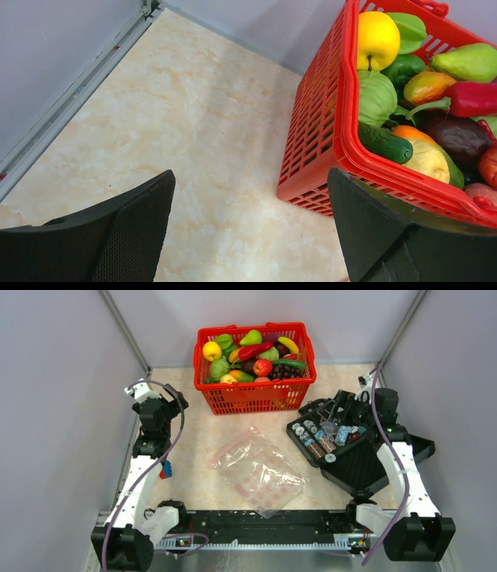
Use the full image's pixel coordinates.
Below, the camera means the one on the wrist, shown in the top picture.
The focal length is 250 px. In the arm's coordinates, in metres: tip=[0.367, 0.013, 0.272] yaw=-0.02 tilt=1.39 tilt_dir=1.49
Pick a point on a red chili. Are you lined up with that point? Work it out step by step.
Red chili: at (474, 99)
Where the gripper would land if lowered vertically: (193, 236)
Offset right in the picture ~ 0.297 m
Offset up in the picture ~ 0.144 m
Picture right, in the arm's axes = (cos(yaw), sin(yaw)) = (cos(-0.02), sin(-0.02)) = (1.000, -0.020)
Picture up, in the arm's axes = (-sin(yaw), cos(yaw)) = (0.020, 1.000)
Move = offset right * picture right + offset up * picture up = 0.297 * (1.000, -0.020) + 0.144 * (0.020, 1.000) = (0.300, 0.138) m
New position = tip + move = (0.367, 0.013) + (0.300, 0.138) = (0.667, 0.151) m
Length of the move = sqrt(0.300**2 + 0.138**2) = 0.330 m
Lined up (within 0.02 m)? 0.330 >= 0.02, so no
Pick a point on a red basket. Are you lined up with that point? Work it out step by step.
Red basket: at (346, 117)
Where the gripper would land if lowered vertically: (193, 236)
Offset right in the picture ~ 0.093 m
Offset up in the picture ~ 0.071 m
Picture right, in the arm's axes = (cos(yaw), sin(yaw)) = (cos(-0.02), sin(-0.02)) = (1.000, -0.020)
Picture up, in the arm's axes = (-sin(yaw), cos(yaw)) = (0.020, 1.000)
Move = offset right * picture right + offset up * picture up = 0.093 * (1.000, -0.020) + 0.071 * (0.020, 1.000) = (0.094, 0.069) m
New position = tip + move = (0.367, 0.013) + (0.094, 0.069) = (0.461, 0.082) m
Length of the move = sqrt(0.094**2 + 0.069**2) = 0.117 m
Lined up (within 0.02 m)? 0.117 >= 0.02, so no
